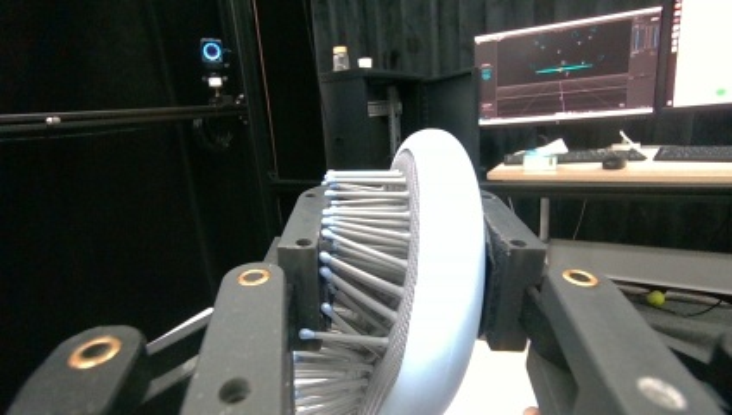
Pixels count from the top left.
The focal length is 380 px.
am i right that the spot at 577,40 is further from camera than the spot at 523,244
yes
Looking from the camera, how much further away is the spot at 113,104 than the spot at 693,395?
109.9 cm
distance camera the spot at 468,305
7.1 cm
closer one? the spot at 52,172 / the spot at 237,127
the spot at 52,172
